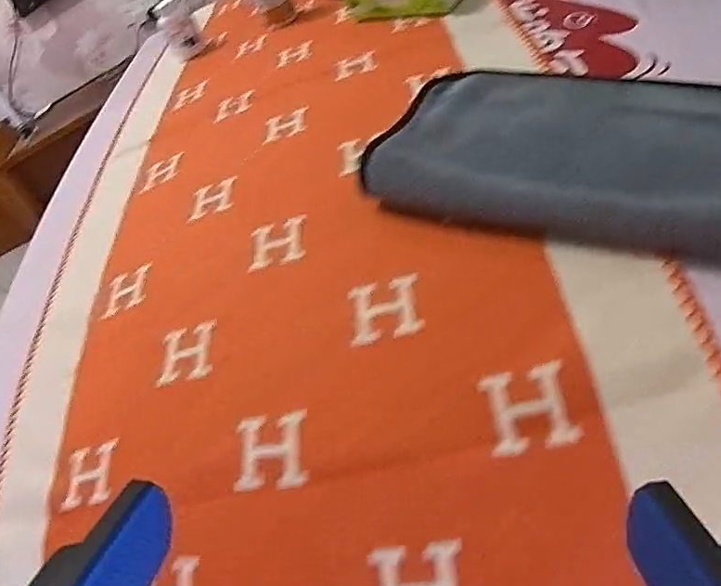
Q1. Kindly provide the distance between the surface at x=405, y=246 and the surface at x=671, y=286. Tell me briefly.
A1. From the surface at x=405, y=246 to the surface at x=671, y=286 it is 17.7 cm.

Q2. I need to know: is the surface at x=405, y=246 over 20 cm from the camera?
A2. Yes.

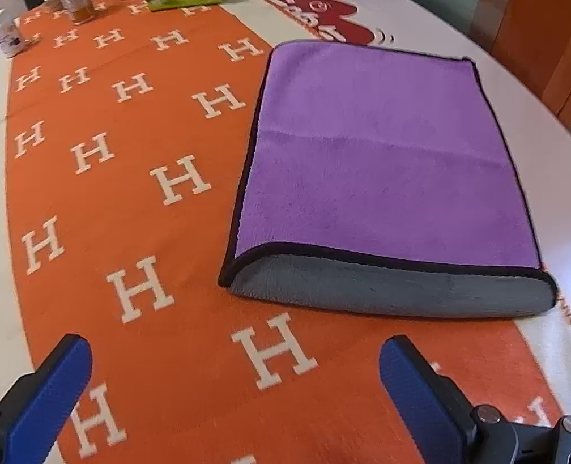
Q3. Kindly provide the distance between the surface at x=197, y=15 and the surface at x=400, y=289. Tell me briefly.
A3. From the surface at x=197, y=15 to the surface at x=400, y=289 it is 49.1 cm.

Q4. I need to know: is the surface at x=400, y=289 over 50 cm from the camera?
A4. No.

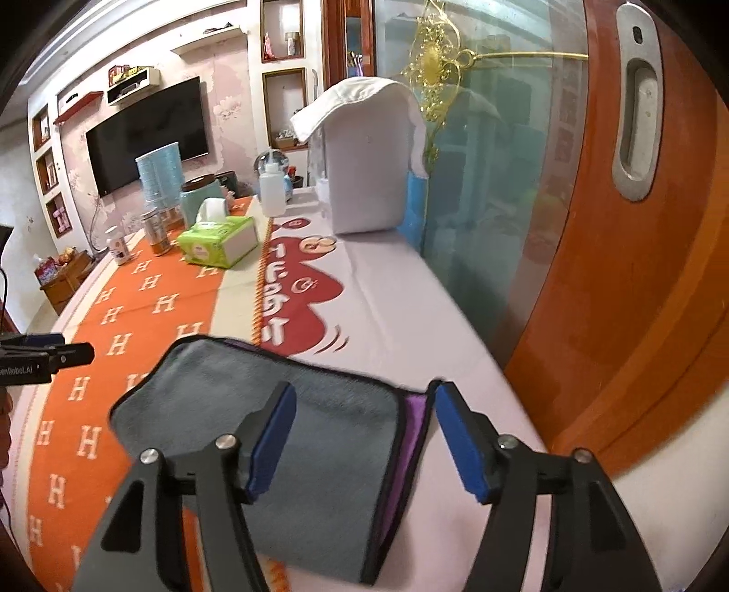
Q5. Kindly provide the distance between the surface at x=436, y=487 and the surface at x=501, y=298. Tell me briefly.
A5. From the surface at x=436, y=487 to the surface at x=501, y=298 it is 27.2 cm.

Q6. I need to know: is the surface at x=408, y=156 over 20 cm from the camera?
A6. Yes.

